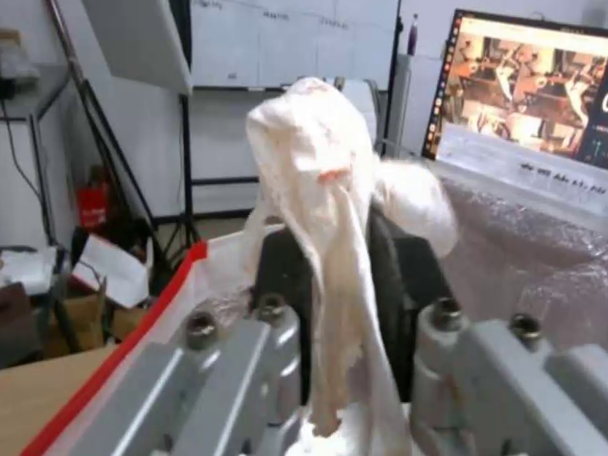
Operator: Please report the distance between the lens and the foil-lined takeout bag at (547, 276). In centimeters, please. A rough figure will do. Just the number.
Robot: 26
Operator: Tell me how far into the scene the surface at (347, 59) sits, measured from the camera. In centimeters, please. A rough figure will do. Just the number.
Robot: 277
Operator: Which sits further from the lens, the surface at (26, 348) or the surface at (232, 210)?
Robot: surface at (232, 210)
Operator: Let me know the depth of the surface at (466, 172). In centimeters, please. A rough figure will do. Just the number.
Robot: 28
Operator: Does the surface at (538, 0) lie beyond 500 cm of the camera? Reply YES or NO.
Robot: NO
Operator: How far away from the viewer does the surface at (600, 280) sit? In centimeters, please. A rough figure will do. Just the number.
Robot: 24
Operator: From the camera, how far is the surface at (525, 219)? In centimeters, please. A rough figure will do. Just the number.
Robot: 26
